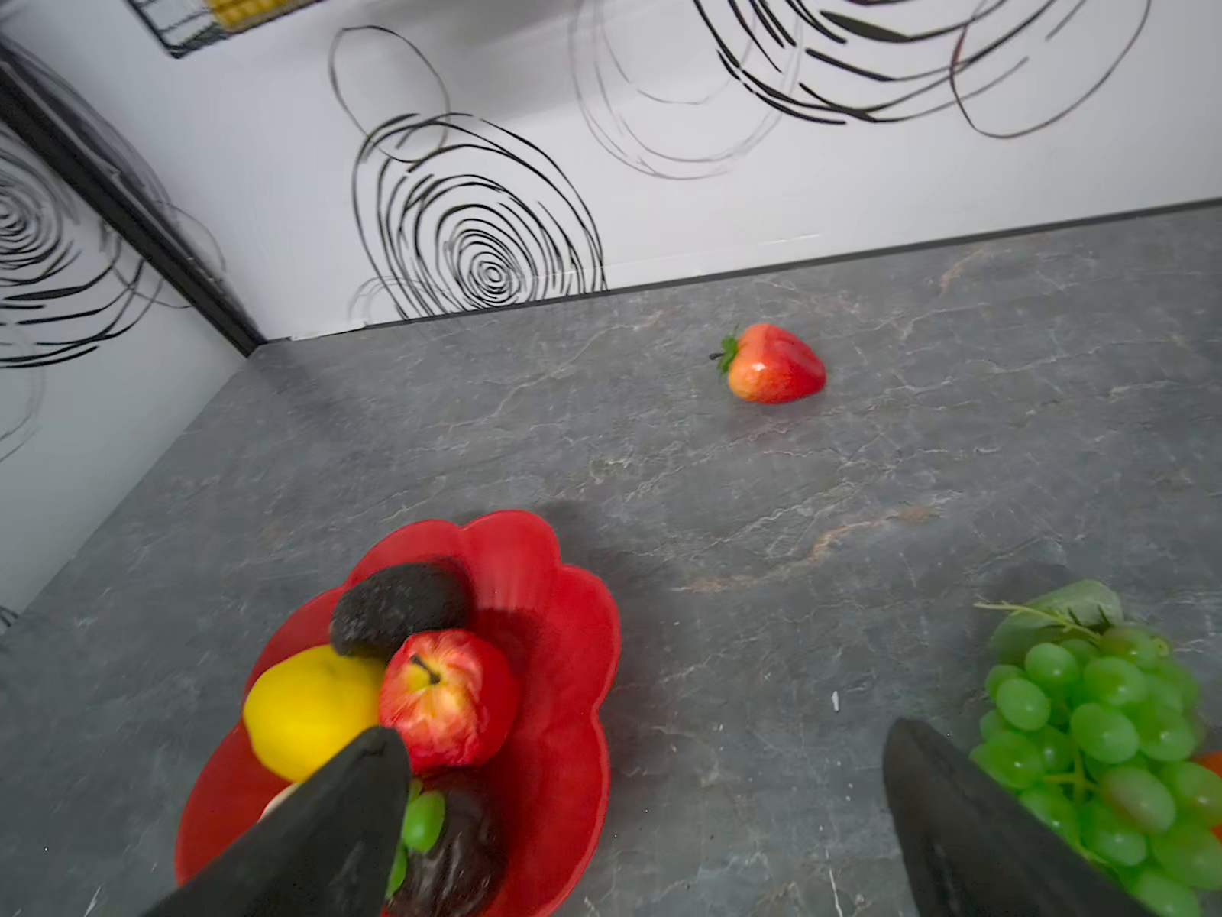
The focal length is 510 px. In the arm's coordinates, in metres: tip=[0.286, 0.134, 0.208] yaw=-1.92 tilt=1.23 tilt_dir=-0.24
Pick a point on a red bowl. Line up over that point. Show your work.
Red bowl: pixel (545, 613)
Where the gripper would land: (762, 873)
Offset right in the image ≈ -0.116 m
Offset up in the image ≈ 0.129 m
Image right, in the arm's axes = (cos(yaw), sin(yaw)) = (cos(-1.92), sin(-1.92)) = (-0.342, -0.940)
Image up, in the arm's axes = (-sin(yaw), cos(yaw)) = (0.940, -0.342)
Move = offset right * image right + offset up * image up = -0.116 * (-0.342, -0.940) + 0.129 * (0.940, -0.342) = (0.161, 0.065) m
Target = tip + move = (0.286, 0.134) + (0.161, 0.065) = (0.447, 0.199) m
Length of the move = sqrt(0.161^2 + 0.065^2) = 0.174 m
Lined up before moving (within 0.02 m)? 0.174 >= 0.02, so no
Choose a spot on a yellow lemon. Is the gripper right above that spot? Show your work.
Yellow lemon: pixel (311, 704)
Where the gripper would land: (762, 873)
Offset right in the image ≈ -0.229 m
Offset up in the image ≈ 0.073 m
Image right, in the arm's axes = (cos(yaw), sin(yaw)) = (cos(-1.92), sin(-1.92)) = (-0.342, -0.940)
Image up, in the arm's axes = (-sin(yaw), cos(yaw)) = (0.940, -0.342)
Move = offset right * image right + offset up * image up = -0.229 * (-0.342, -0.940) + 0.073 * (0.940, -0.342) = (0.147, 0.190) m
Target = tip + move = (0.286, 0.134) + (0.147, 0.190) = (0.433, 0.324) m
Length of the move = sqrt(0.147^2 + 0.190^2) = 0.240 m
Lined up (within 0.02 m)? 0.240 >= 0.02, so no
